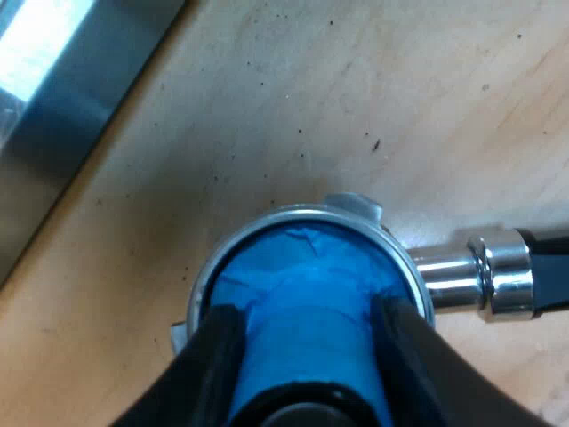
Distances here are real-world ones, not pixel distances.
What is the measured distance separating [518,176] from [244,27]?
87 millimetres

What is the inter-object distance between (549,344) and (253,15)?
0.125 m

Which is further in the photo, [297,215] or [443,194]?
[443,194]

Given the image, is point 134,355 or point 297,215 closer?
point 297,215

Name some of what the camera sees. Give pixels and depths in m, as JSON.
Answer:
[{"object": "table", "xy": [356, 88], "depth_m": 0.151}, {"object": "blue tamper", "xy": [302, 280], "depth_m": 0.117}, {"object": "holder", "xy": [293, 212], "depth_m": 0.128}]

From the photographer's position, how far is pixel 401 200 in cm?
15.3

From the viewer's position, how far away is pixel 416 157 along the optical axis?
0.152 m

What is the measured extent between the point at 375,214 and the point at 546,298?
45mm

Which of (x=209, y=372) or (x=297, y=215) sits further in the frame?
(x=297, y=215)

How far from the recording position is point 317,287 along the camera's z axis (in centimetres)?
11.4

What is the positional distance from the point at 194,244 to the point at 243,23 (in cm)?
6.3

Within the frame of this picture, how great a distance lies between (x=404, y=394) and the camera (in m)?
0.092

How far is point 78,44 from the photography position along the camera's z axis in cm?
14.9

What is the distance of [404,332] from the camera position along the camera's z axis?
0.100m

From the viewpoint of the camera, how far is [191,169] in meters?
0.153

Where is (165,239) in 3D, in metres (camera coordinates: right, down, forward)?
(-0.036, 0.004, 0.155)

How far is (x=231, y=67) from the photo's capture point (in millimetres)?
151

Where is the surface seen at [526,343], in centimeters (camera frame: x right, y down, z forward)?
(6.7, 3.3, 15.5)
